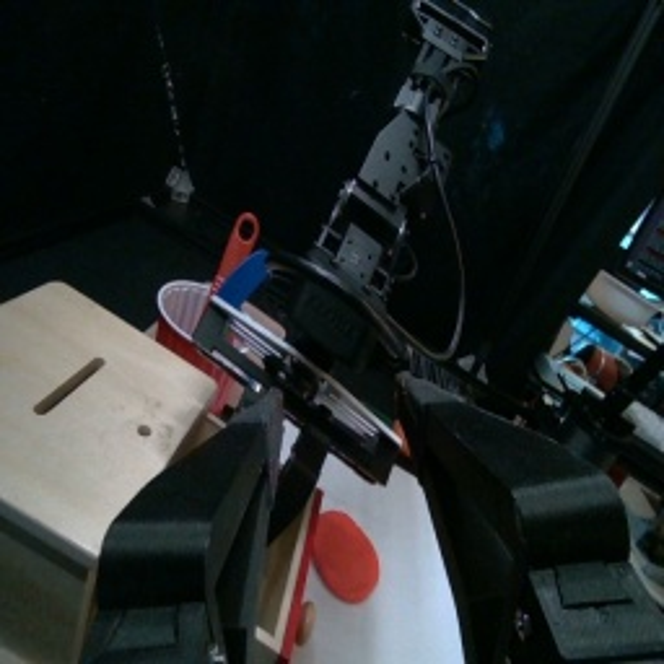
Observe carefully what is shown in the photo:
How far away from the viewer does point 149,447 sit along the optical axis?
252mm

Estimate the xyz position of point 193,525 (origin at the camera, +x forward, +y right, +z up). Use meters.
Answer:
(0.073, -0.025, -0.026)

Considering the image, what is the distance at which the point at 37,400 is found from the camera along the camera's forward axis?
9.39 inches

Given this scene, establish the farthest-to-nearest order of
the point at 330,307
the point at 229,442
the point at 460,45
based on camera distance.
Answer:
the point at 460,45 > the point at 330,307 > the point at 229,442

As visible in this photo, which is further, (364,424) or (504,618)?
(364,424)

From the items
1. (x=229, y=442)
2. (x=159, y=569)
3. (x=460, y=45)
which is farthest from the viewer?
(x=460, y=45)

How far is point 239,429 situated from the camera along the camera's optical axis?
110 millimetres

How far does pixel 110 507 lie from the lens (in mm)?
215

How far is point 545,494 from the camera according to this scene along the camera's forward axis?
0.241ft

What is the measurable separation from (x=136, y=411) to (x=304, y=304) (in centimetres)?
12.4

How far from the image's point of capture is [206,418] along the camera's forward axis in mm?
308

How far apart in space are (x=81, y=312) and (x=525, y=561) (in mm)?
331

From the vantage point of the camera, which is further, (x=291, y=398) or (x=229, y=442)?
(x=291, y=398)

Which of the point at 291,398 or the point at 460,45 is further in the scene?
the point at 460,45

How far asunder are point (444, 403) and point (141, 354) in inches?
10.22

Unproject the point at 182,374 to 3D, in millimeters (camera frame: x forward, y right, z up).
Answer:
(311, -114, -24)

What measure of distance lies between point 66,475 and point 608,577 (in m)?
0.24

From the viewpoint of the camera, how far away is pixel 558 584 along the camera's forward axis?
0.07 metres

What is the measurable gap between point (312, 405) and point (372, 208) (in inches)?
5.17

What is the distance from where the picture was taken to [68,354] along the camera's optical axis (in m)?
0.27

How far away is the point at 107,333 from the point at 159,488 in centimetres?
26.2

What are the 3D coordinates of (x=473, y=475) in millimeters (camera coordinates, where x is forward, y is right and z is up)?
(89, 31, -24)

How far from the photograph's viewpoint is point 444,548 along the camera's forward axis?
0.363 feet
